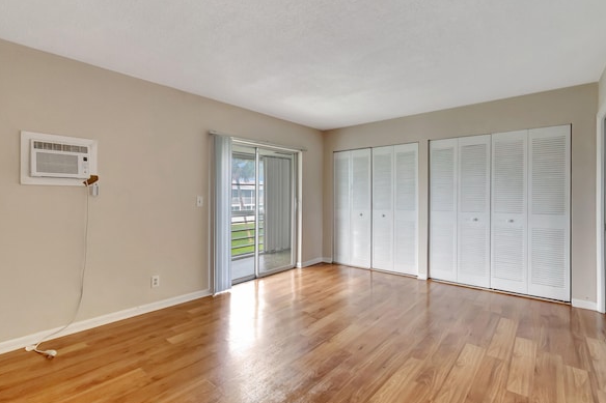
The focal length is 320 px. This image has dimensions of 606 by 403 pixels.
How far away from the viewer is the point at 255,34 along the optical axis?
239cm

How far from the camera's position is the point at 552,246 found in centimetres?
383

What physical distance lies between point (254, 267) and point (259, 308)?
132 centimetres

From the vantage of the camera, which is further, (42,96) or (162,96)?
(162,96)

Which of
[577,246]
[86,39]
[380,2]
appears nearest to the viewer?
[380,2]

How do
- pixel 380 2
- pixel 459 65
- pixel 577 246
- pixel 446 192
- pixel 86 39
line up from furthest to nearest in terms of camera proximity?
1. pixel 446 192
2. pixel 577 246
3. pixel 459 65
4. pixel 86 39
5. pixel 380 2

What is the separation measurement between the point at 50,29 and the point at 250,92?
1895 millimetres

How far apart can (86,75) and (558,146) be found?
16.6 ft

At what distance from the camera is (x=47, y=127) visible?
2655 millimetres

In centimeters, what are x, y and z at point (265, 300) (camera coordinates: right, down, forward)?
(-45, 118, 377)

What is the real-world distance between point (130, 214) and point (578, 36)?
418cm

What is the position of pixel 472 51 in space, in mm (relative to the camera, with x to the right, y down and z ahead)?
(1414, -1259, 2716)

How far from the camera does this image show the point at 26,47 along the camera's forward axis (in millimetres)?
2535

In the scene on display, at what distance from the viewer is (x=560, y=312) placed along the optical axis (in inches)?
138

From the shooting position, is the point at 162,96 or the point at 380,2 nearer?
the point at 380,2

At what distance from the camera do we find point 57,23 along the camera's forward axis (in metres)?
2.21

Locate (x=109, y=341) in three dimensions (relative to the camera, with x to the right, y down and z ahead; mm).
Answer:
(-1657, 1197, 2673)

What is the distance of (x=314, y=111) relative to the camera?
180 inches

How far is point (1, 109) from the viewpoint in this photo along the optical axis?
2.43 metres

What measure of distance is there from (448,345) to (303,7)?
282cm

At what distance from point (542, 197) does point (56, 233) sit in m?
5.12

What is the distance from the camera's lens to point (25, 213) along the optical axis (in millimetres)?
2548
